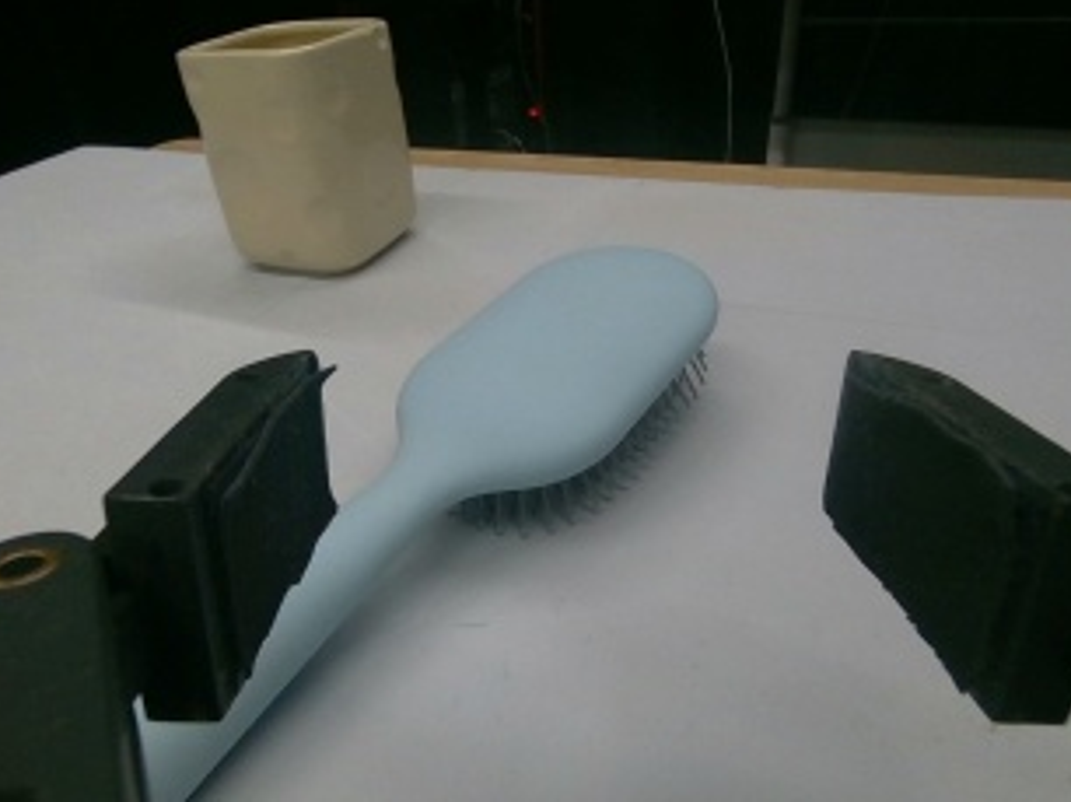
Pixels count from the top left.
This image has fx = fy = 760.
object width the cup (centimeters):
9.1
the cup longest visible dimension (centimeters):
13.3
3D distance between the brush at pixel [547, 372] and the cup at pixel [299, 134] (centimeters):
19.3
